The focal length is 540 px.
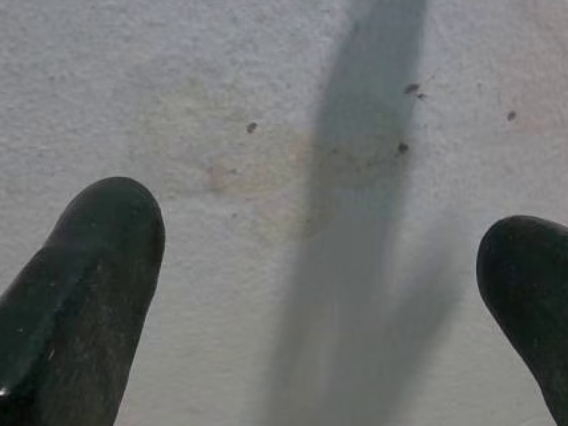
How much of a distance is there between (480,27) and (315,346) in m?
0.161

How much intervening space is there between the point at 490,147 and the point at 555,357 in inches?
6.17

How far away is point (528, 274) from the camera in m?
0.087

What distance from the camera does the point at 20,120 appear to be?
0.579 feet

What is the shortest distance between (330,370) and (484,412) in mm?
105

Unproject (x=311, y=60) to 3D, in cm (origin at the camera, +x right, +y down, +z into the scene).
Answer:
(1.0, -5.4, 18.9)

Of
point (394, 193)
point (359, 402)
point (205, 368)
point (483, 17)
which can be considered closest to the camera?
point (483, 17)

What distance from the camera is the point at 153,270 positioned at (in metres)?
0.099

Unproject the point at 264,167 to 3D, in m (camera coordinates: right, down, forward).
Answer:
(-0.008, -0.018, 0.208)

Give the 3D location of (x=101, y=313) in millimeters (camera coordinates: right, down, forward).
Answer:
(-24, 13, 73)

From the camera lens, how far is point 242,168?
206 mm

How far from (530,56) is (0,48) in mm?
186

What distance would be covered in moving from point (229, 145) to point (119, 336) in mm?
126

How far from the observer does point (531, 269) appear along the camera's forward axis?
8.6 centimetres

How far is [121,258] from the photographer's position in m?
0.081

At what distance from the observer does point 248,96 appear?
0.191 meters

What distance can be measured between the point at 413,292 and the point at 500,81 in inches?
4.18

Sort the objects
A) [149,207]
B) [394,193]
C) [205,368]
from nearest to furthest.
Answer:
[149,207] < [394,193] < [205,368]

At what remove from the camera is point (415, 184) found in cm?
22.8

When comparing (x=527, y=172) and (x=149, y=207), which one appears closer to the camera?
(x=149, y=207)

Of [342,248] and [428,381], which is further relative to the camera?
[428,381]

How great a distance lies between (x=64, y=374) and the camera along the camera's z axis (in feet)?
0.210

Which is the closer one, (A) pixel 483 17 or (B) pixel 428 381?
(A) pixel 483 17
